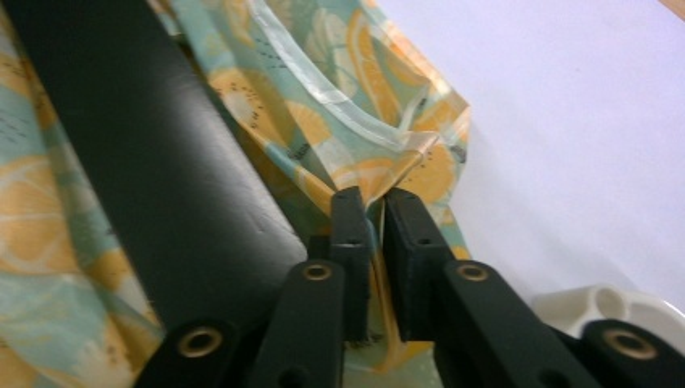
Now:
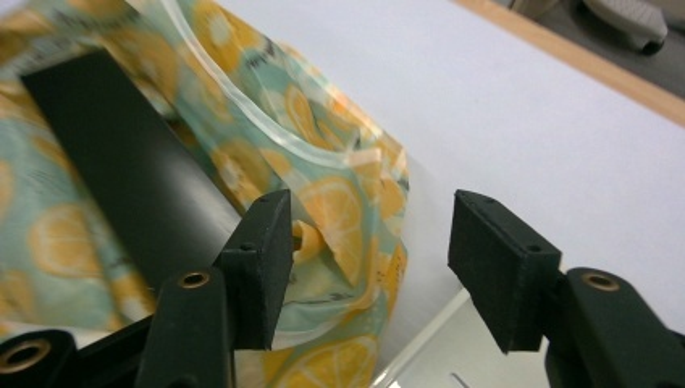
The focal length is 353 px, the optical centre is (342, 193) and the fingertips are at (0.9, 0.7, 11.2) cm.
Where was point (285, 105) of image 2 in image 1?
[347, 38]
